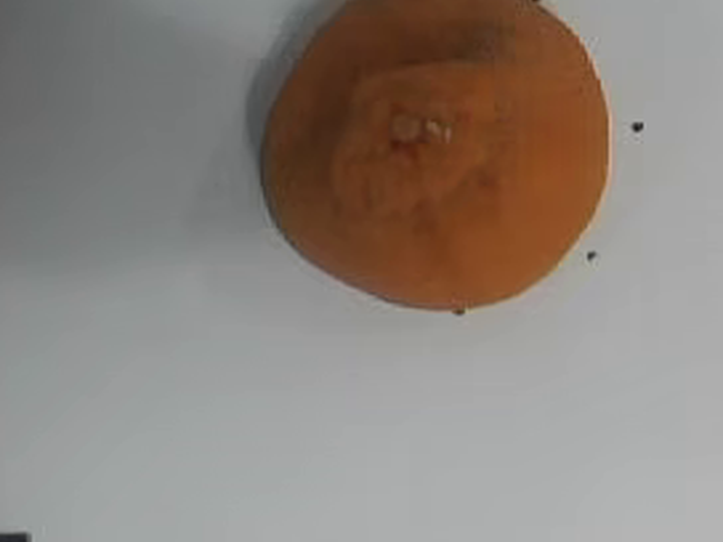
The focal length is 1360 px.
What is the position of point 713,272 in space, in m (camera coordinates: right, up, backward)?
(0.080, 0.000, -0.304)

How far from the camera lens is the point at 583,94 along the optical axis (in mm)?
300

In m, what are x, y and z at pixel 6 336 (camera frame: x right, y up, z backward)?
(-0.083, -0.015, -0.336)

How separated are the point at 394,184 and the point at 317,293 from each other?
0.045m

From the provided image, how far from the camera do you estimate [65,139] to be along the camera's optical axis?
1.091 ft

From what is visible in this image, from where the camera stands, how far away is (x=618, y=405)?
0.309 meters

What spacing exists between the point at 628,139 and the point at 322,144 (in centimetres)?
6.9

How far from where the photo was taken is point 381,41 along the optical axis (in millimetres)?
304

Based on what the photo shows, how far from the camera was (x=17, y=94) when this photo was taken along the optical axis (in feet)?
1.097

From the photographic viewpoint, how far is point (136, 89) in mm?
329

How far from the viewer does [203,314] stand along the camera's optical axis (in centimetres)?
32.8

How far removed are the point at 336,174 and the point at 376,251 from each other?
0.019 m

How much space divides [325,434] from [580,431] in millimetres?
60

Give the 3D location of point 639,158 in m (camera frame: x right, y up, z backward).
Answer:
(0.063, 0.026, -0.307)

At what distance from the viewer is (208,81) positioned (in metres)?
0.327

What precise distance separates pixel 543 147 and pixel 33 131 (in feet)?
0.404

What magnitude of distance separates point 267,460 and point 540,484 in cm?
6.5

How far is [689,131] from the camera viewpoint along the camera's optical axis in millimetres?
305
